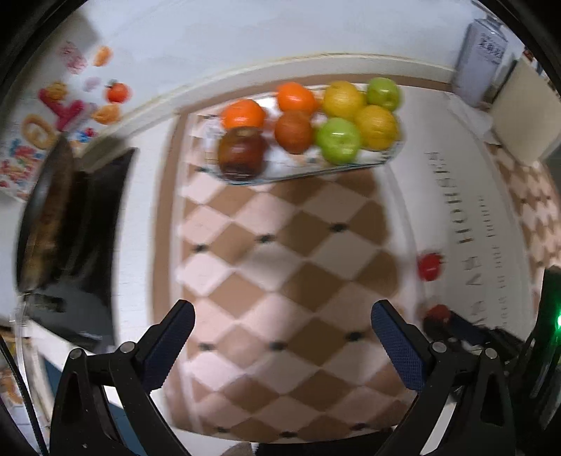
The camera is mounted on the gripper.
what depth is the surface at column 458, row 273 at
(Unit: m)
0.198 metres.
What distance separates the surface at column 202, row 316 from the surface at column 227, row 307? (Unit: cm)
3.5 centimetres.
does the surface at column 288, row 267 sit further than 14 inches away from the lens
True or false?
False.
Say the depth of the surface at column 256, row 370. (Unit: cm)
20.7 centimetres.
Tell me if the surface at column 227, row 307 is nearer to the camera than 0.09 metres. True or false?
False.
